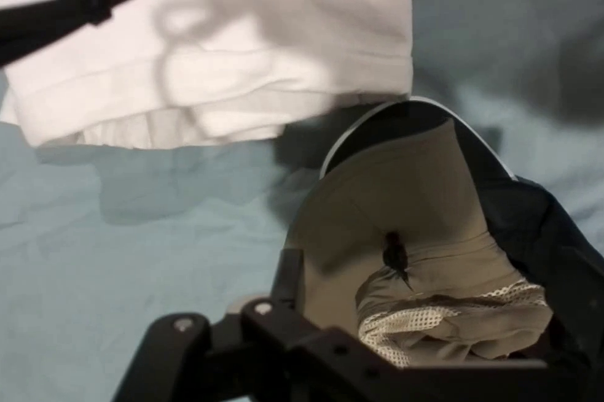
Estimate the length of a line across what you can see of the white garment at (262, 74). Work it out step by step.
Actual size ≈ 23.9 cm
Opposite edges: (6, 74), (411, 74)
Apparent size = 411 - 6 = 405 px
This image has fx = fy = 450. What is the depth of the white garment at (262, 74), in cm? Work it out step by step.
Distance = focal length * actual size / apparent size = 450 * 23.9 / 405 = 26.6 cm
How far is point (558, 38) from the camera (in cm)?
31.0
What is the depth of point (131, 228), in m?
0.380
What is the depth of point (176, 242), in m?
0.378
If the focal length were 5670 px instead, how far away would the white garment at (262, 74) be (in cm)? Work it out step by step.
Distance = focal length * actual size / apparent size = 5670 * 23.9 / 405 = 334.6 cm
